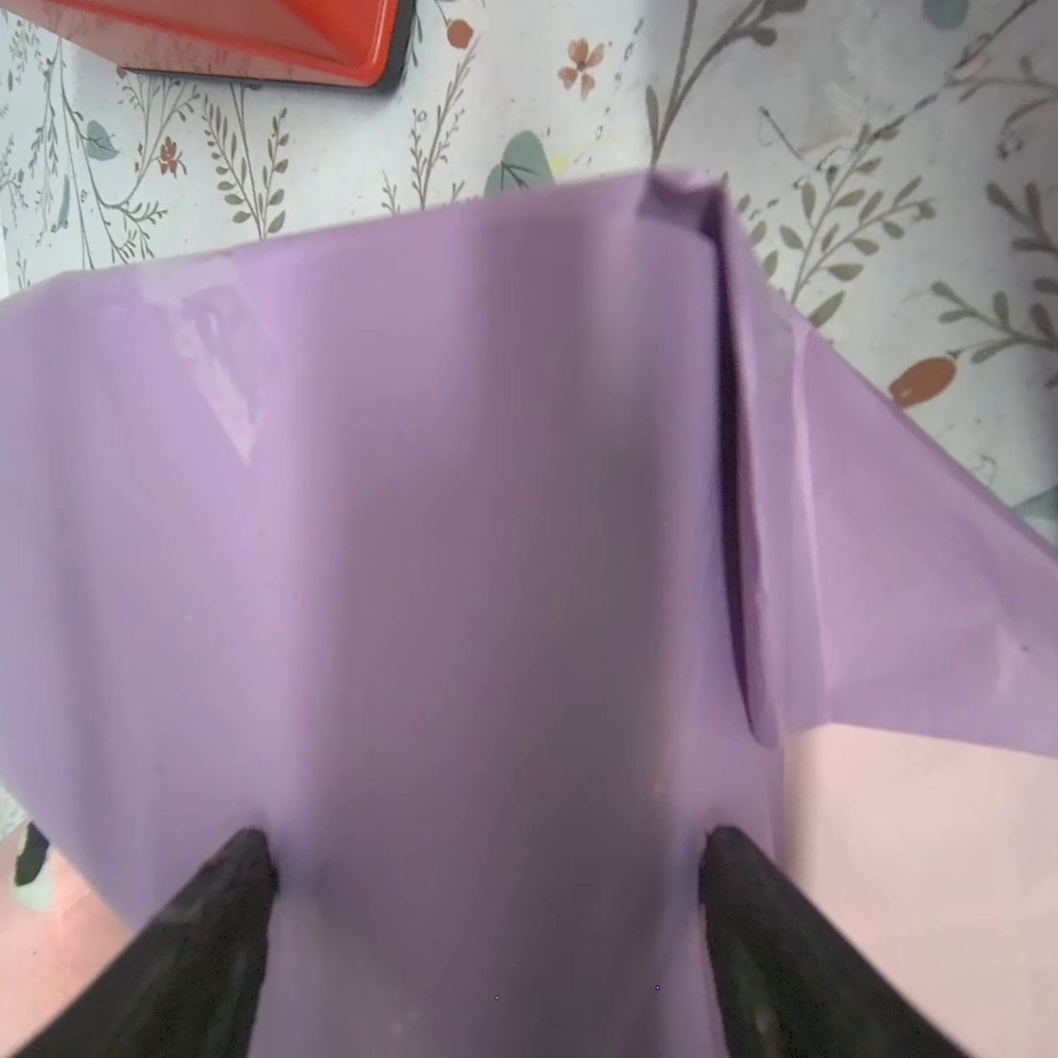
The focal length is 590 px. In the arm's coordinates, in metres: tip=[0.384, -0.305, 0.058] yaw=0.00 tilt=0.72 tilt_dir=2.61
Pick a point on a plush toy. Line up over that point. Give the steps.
Plush toy: at (26, 935)
Spot straight below the gripper: (633, 732)
Gap right in the picture ≈ -0.215 m
Gap up in the picture ≈ -0.113 m
Picture right, in the arm's axes = (cos(yaw), sin(yaw)) = (cos(0.00), sin(0.00)) = (1.000, 0.000)
Picture up, in the arm's axes = (-sin(yaw), cos(yaw)) = (0.000, 1.000)
Move = gap right × picture right + gap up × picture up = -0.215 × (1.000, 0.000) + (-0.113) × (0.000, 1.000) = (-0.215, -0.113) m
Target = tip + move = (0.384, -0.305) + (-0.215, -0.113) = (0.169, -0.418) m
Distance to move = √((-0.215)² + (-0.113)²) = 0.243 m
Lined up before moving (within 0.02 m)? 0.243 ≥ 0.02, so no
